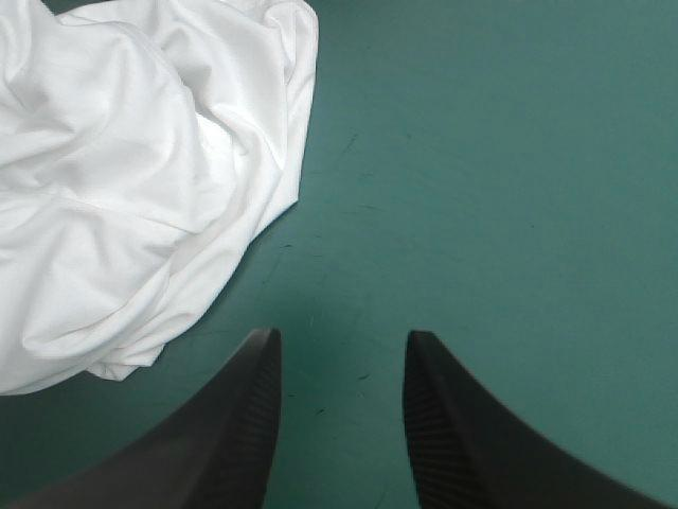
From the viewpoint of this photo, the T-shirt at pixel (128, 180) is two hundred eighty-one millimetres away.
The distance separating pixel (530, 185) and the T-shirt at pixel (128, 180) is roughly two hundred forty-six millimetres.
Looking through the camera, pixel (530, 185) is about three hundred forty-four millimetres away.
Pixel (474, 16) is farther from the camera than pixel (213, 288) by sixty-one millimetres.
Of the pair pixel (211, 407) and pixel (259, 155), the one farther out is pixel (259, 155).
Along the camera's viewing axis, pixel (430, 275) is three hundred twenty-eight millimetres out.
In camera coordinates, pixel (348, 259) has a depth of three hundred twenty-five millimetres.
Pixel (430, 275) and pixel (259, 155) sit about one hundred thirty millimetres from each other.
